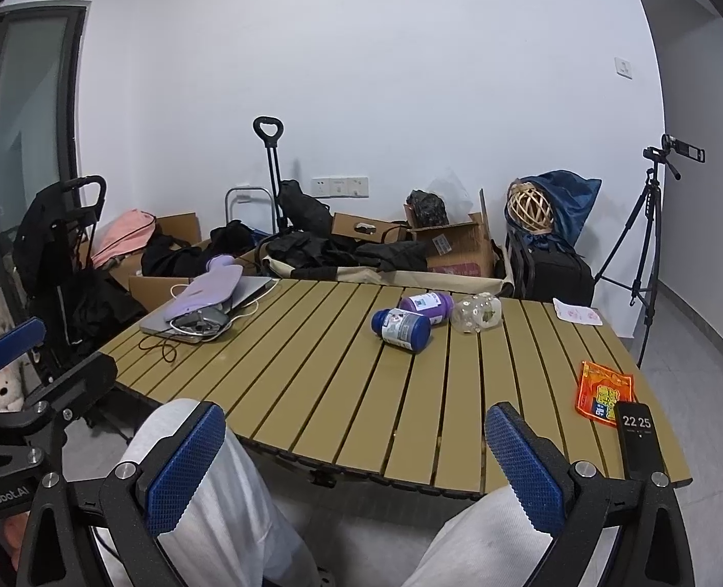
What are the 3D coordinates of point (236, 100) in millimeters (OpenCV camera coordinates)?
(-590, -936, 1215)

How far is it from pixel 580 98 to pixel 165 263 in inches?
70.95

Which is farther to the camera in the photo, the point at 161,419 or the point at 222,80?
the point at 222,80

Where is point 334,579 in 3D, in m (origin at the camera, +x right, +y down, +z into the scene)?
(-0.058, 0.649, 0.491)

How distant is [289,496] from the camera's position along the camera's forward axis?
2.369ft

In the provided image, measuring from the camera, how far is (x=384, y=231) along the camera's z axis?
91.8cm

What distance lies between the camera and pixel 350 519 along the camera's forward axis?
0.656 m

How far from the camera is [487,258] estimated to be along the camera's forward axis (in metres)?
0.876

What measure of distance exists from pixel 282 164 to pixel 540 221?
1093mm

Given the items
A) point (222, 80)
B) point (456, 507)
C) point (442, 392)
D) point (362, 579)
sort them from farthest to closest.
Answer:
point (222, 80)
point (456, 507)
point (362, 579)
point (442, 392)

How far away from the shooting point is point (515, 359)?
0.495m

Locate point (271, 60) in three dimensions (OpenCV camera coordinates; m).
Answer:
(-0.403, -1.074, 1.104)

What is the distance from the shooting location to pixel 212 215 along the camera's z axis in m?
1.502

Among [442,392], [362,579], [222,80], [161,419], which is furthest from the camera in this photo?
[222,80]

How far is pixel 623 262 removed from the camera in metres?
1.023

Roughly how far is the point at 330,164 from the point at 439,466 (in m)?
1.225

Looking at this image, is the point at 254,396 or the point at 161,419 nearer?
the point at 161,419

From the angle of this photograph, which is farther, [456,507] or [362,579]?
[456,507]

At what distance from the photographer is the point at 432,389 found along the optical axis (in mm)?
448

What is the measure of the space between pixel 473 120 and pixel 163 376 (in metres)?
1.272

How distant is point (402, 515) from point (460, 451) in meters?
0.502

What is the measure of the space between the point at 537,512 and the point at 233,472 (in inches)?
12.92

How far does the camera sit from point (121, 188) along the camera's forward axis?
1.459 meters
